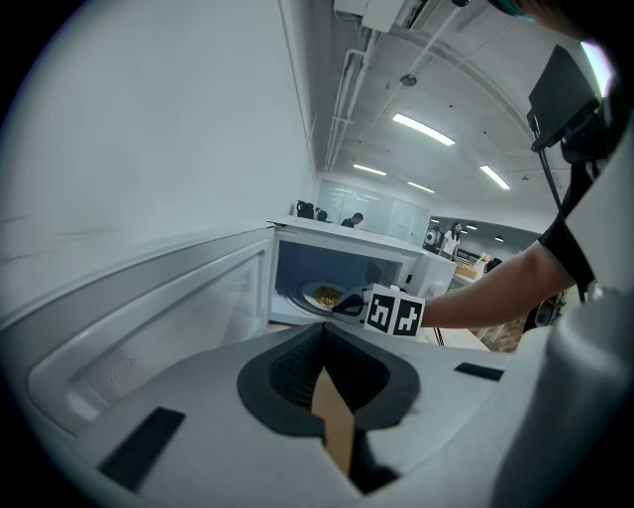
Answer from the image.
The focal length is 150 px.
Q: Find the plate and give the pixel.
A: x=309, y=295
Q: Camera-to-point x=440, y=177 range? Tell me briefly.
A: I'd estimate 4104 mm.
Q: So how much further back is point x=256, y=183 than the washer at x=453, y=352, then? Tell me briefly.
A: I can't find the washer in this picture.
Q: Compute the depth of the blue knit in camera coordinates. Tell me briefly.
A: I can't spot any blue knit.
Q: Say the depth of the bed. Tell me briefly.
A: This photo doesn't show any bed.
